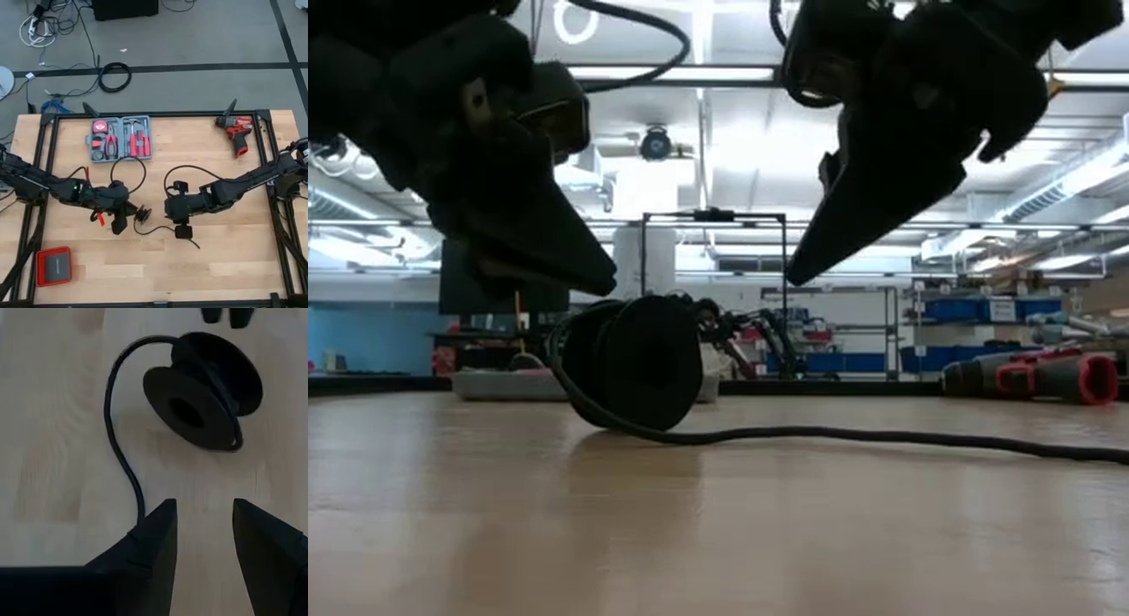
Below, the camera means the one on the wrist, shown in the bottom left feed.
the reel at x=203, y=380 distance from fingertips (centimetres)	7.0
